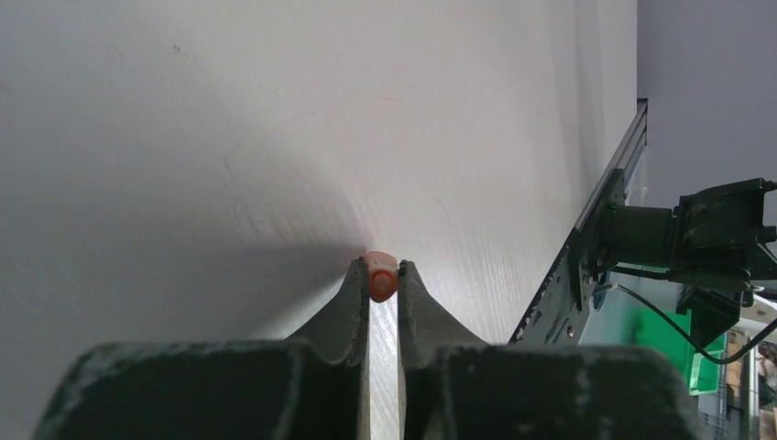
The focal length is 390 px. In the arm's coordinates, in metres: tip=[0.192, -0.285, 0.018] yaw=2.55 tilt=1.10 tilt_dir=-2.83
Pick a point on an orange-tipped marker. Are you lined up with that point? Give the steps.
Orange-tipped marker: at (381, 263)
Where the gripper would land if lowered straight down: (362, 263)
Offset right in the image ≈ -0.007 m (as if seen from straight overhead; perspective puts the point's pixel right of the landing spot)
Offset up in the image ≈ 0.004 m
Image right, in the arm's axes = (cos(yaw), sin(yaw)) = (cos(2.55), sin(2.55)) = (-0.830, 0.558)
Image up, in the arm's axes = (-sin(yaw), cos(yaw)) = (-0.558, -0.830)
Move = offset right × image right + offset up × image up = -0.007 × (-0.830, 0.558) + 0.004 × (-0.558, -0.830) = (0.004, -0.007) m
Target = tip + move = (0.192, -0.285) + (0.004, -0.007) = (0.196, -0.292) m
Distance to move = √(0.004² + (-0.007)²) = 0.008 m
Lined up (within 0.02 m)? 0.008 < 0.02, so yes
